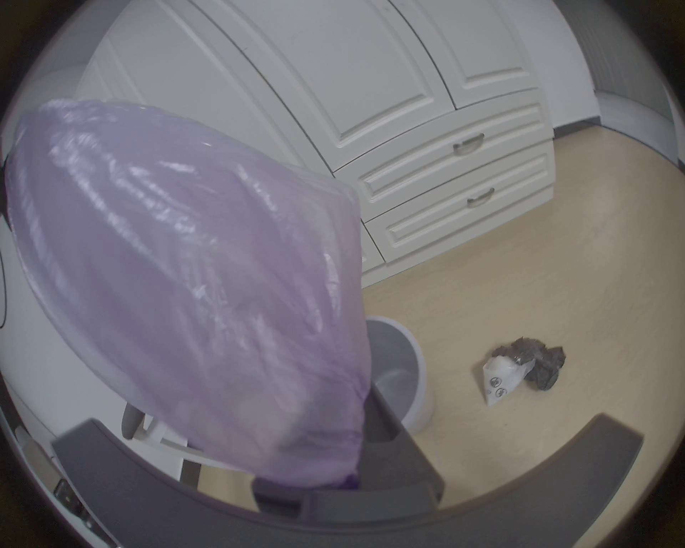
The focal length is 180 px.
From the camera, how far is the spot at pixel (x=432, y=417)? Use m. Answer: Relative to the camera, the spot at pixel (x=432, y=417) sits at a depth of 0.33 m.
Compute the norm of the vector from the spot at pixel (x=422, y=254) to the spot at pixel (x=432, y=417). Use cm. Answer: The 3D distance between the spot at pixel (x=422, y=254) and the spot at pixel (x=432, y=417) comes to 53 cm.
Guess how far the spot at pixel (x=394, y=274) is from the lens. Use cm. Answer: From the lens, the spot at pixel (x=394, y=274) is about 73 cm away.
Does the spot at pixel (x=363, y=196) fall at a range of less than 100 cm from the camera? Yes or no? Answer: Yes.
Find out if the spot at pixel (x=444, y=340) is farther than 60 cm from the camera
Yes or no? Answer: No.
